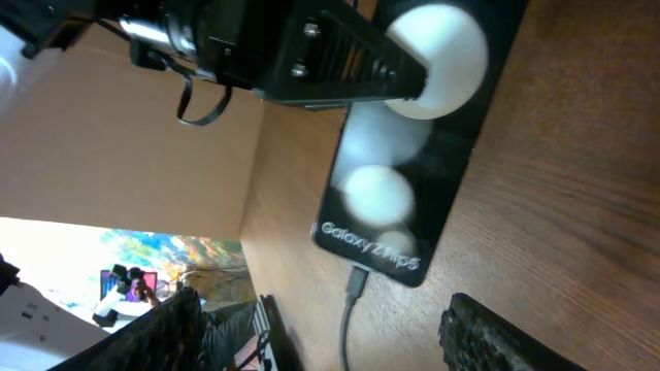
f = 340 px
**Estimate the distance from the camera to point <561, 203>.
a) 178 mm b) 342 mm**
a)

**Note to self: check how much farther point <73, 49> is from the camera than point <396, 88>.
a) 522 mm b) 245 mm**
a)

**Is the camera more than 73 mm away from point <251, 80>?
a) No b) Yes**
b)

